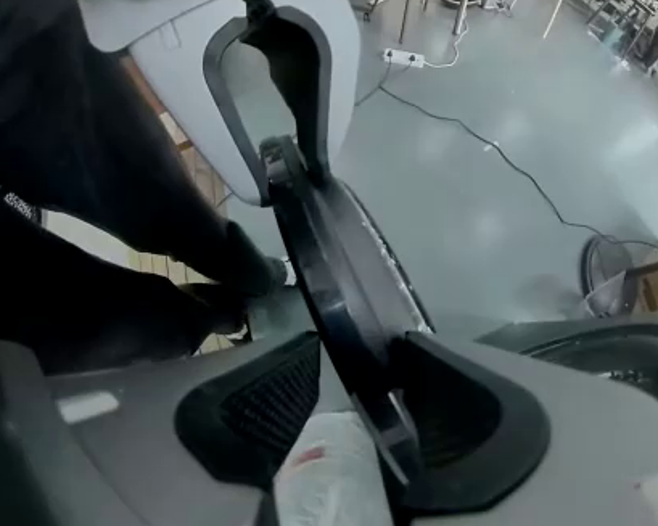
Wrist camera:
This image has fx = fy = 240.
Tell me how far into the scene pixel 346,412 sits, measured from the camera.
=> About 70.1 cm.
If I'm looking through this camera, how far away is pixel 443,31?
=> 101.4 cm, roughly.
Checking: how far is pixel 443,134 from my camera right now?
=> That's 88.3 cm.
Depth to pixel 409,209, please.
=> Roughly 84.3 cm from the viewpoint.
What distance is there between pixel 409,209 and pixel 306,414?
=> Somewhere around 84.7 cm.
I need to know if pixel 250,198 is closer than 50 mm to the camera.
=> no
